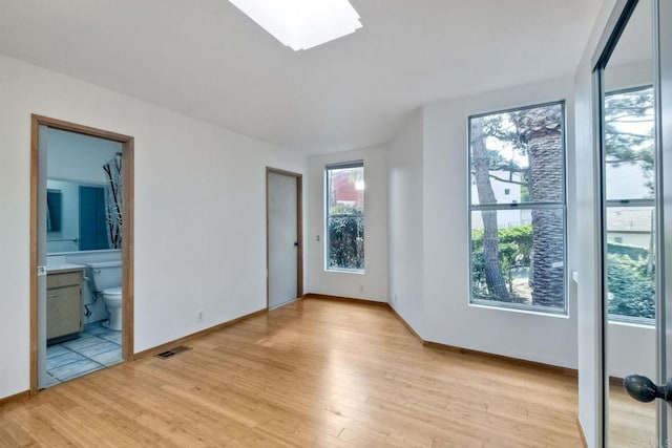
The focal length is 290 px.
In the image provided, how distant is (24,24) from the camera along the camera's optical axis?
179 centimetres

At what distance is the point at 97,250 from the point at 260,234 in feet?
7.47

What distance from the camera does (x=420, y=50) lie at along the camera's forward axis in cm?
210

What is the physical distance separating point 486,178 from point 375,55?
1.65m

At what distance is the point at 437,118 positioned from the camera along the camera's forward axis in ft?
10.1

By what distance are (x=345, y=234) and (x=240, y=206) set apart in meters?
1.92

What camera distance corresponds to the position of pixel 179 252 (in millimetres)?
3277

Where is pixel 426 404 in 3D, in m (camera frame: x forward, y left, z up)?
(2.11, -0.66, -1.32)

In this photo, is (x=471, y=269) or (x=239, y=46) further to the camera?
(x=471, y=269)

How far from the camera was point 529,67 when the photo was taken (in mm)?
2377

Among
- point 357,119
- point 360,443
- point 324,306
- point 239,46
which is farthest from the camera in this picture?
point 324,306

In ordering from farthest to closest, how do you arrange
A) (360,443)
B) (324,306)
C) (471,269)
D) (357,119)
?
(324,306) → (357,119) → (471,269) → (360,443)

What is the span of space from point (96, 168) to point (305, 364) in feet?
13.3

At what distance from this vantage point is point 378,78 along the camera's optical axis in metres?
2.51

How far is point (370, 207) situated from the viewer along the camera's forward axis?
484 centimetres

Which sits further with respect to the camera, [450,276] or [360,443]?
[450,276]

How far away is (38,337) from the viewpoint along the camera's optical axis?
2.28 metres

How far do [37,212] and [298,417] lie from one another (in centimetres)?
257

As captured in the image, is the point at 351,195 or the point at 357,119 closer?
the point at 357,119

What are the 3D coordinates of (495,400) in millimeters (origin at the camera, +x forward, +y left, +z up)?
(2162, -1194, -1324)

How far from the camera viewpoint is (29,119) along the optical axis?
7.38ft

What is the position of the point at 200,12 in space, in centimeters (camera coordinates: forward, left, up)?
(169, 80, 125)

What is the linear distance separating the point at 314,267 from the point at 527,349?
3475 millimetres
